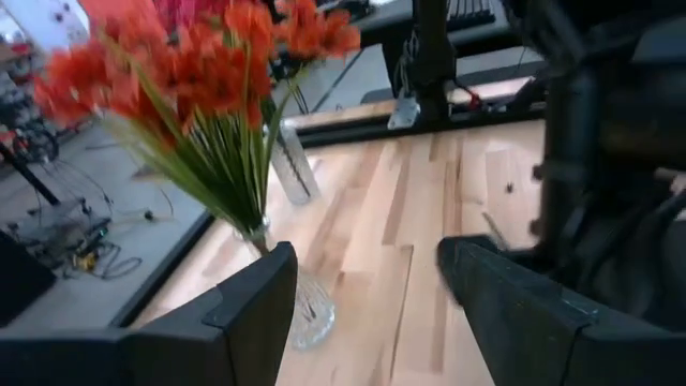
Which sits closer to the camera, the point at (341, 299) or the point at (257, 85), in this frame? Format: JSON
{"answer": "point at (257, 85)"}

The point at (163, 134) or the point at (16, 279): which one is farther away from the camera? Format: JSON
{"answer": "point at (16, 279)"}

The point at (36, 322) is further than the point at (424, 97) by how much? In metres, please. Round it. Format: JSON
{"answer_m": 1.32}

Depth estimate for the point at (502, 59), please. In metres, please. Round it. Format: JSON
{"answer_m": 0.86}

